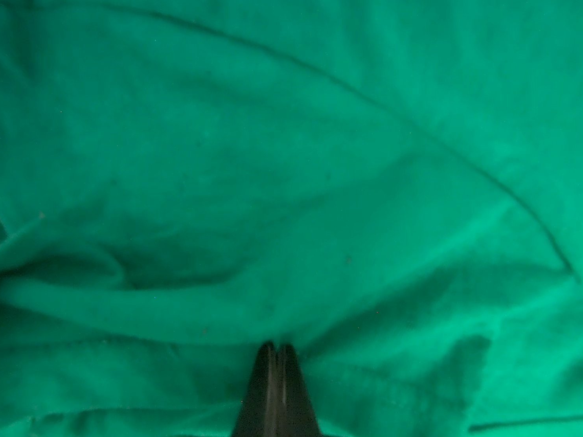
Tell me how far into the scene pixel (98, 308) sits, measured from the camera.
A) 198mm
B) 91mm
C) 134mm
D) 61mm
B
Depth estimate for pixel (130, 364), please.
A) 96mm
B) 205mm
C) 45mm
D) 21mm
A
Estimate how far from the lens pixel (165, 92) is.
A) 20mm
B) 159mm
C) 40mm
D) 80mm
D
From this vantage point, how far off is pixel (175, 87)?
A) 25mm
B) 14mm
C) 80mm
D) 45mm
C
